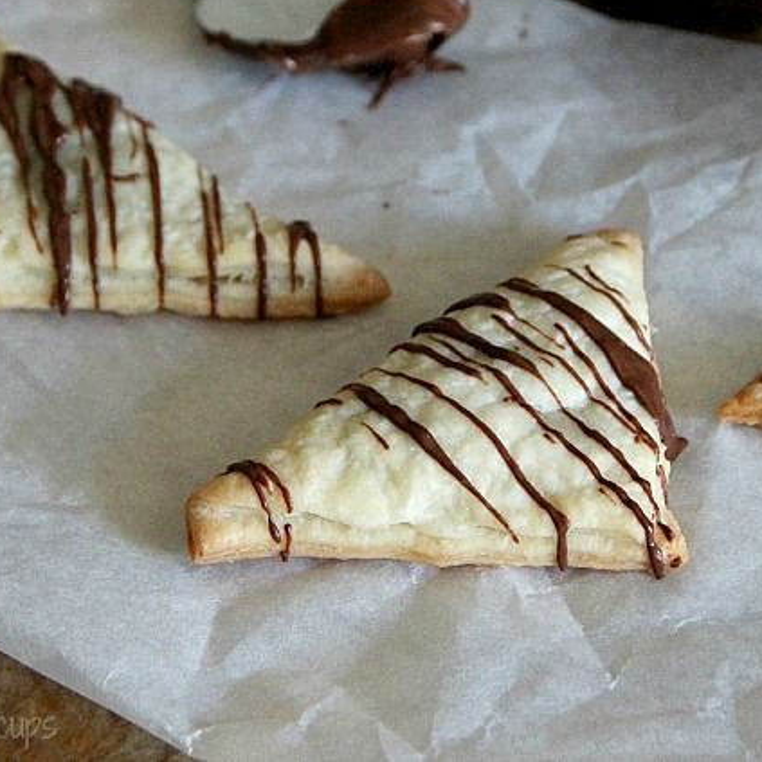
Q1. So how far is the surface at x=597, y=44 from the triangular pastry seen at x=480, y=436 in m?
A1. 0.130 m.

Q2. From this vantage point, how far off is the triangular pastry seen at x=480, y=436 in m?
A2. 0.494 m.

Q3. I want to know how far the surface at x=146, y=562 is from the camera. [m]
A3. 0.491 m.

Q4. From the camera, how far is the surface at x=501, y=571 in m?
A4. 0.489 m.

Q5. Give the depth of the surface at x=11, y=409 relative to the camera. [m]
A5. 0.518 m.

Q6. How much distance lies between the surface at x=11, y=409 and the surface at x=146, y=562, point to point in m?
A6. 0.047 m.

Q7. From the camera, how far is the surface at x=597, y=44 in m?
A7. 0.594 m.

